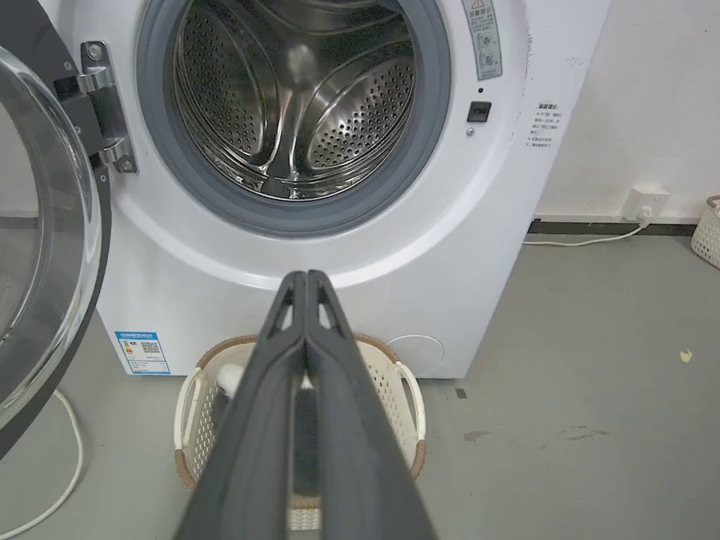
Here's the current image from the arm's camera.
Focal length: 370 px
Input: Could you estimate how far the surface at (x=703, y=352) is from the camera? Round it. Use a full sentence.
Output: The depth of the surface at (x=703, y=352) is 84 centimeters.
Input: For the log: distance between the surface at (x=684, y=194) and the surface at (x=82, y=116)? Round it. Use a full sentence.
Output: The distance of the surface at (x=684, y=194) from the surface at (x=82, y=116) is about 148 centimeters.
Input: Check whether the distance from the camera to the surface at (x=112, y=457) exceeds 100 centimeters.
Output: no
